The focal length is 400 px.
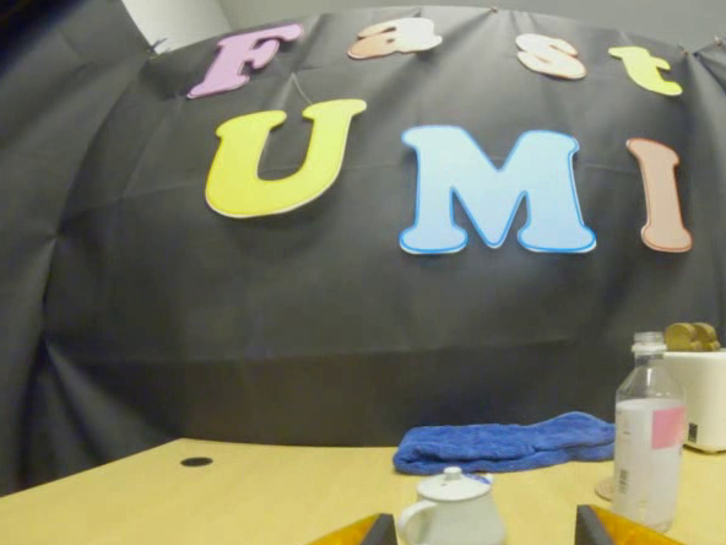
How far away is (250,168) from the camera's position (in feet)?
2.663

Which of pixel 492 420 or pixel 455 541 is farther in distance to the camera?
pixel 492 420

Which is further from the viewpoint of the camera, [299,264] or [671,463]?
[299,264]

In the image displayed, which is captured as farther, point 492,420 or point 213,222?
point 213,222

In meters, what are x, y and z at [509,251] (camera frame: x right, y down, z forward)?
(0.256, -0.049, 0.664)

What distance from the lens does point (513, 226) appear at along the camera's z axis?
67.8 centimetres

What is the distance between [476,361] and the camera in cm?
62.0

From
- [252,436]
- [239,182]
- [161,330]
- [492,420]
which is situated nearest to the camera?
[492,420]

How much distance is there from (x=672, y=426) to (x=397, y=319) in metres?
0.497

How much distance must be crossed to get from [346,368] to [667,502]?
546 millimetres

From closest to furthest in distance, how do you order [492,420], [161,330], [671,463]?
1. [671,463]
2. [492,420]
3. [161,330]

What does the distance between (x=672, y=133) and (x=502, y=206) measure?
1.704 feet

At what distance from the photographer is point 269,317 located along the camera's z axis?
0.715m

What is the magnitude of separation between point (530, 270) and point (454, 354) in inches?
8.52

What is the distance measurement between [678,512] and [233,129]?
44.08 inches

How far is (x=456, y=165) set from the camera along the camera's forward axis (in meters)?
0.737

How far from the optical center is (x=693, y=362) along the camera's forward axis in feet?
1.283

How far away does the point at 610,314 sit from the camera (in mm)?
592

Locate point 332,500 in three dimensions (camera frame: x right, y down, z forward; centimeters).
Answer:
(-5.4, 29.7, 39.4)

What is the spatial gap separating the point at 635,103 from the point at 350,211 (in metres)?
0.740

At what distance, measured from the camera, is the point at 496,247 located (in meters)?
0.671

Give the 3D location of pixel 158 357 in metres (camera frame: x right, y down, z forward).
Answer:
(-0.444, 0.168, 0.737)

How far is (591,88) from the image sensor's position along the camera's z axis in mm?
749
